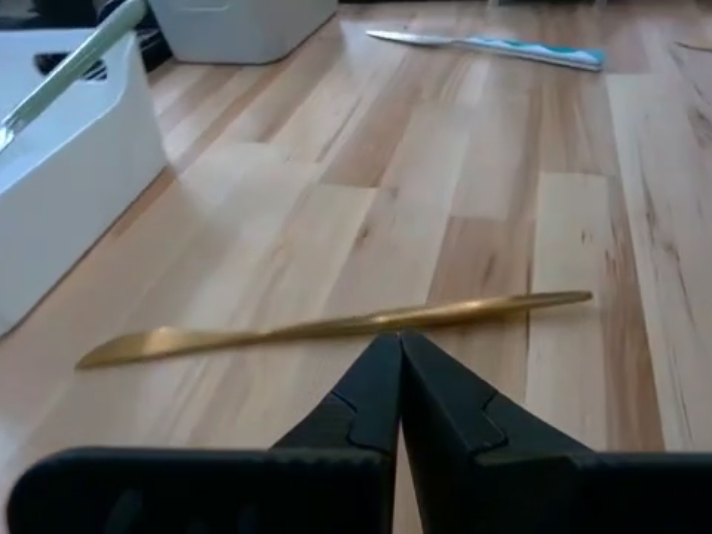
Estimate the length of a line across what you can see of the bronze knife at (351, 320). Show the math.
Physical size ≈ 21.7 cm
Edges: (89, 352), (591, 292)
Size in pixels = √((591 - 89)² + (352 - 292)²) = 506 px
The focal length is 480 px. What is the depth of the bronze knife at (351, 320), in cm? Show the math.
Depth = focal length · physical size / size in pixels = 480 · 21.7 / 506 = 20.6 cm
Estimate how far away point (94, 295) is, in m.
0.236
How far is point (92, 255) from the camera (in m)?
0.260
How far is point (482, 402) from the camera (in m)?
0.071
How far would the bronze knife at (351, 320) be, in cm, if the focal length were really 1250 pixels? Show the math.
Depth = focal length · physical size / size in pixels = 1250 · 21.7 / 506 = 53.6 cm
